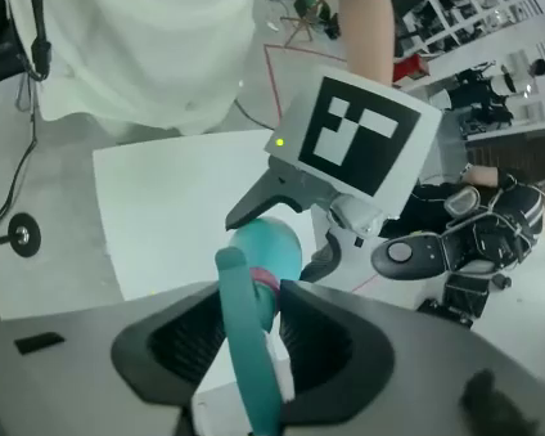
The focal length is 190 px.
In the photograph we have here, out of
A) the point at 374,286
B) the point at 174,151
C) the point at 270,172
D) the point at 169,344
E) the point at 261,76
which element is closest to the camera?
the point at 169,344

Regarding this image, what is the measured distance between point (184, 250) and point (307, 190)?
17.62 inches

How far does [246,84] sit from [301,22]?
86.2 centimetres

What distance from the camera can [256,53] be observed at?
1213mm

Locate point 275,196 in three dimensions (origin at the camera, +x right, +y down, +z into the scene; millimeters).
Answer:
(3, -19, 171)

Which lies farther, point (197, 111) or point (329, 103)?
point (197, 111)

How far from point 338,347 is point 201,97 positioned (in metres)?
0.395

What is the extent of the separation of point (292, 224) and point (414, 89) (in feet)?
9.423

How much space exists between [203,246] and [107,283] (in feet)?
3.739

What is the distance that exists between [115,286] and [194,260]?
1.086 metres

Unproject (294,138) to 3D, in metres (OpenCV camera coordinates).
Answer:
(0.014, -0.047, 0.108)

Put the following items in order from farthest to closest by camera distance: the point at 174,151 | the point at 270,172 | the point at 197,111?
1. the point at 174,151
2. the point at 197,111
3. the point at 270,172

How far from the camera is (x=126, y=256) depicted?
43.5cm

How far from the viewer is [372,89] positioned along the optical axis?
0.073 metres

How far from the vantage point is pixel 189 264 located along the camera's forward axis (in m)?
0.507

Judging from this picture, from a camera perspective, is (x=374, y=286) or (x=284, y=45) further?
(x=374, y=286)

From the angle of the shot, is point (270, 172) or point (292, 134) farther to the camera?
point (270, 172)

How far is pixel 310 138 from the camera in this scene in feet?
0.339

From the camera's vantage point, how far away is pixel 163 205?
0.459 m

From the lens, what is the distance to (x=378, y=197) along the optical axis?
10.3cm

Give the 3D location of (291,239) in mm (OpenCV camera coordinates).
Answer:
(18, 22, 192)

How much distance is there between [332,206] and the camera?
12.4 centimetres

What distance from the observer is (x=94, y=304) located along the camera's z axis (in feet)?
3.349
